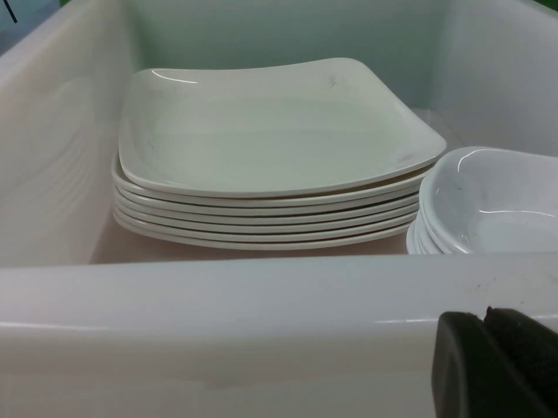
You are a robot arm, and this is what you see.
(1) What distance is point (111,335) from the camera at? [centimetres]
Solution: 13.7
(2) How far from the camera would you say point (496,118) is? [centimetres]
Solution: 46.9
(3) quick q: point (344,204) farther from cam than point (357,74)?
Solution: No
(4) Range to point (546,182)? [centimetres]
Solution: 29.9
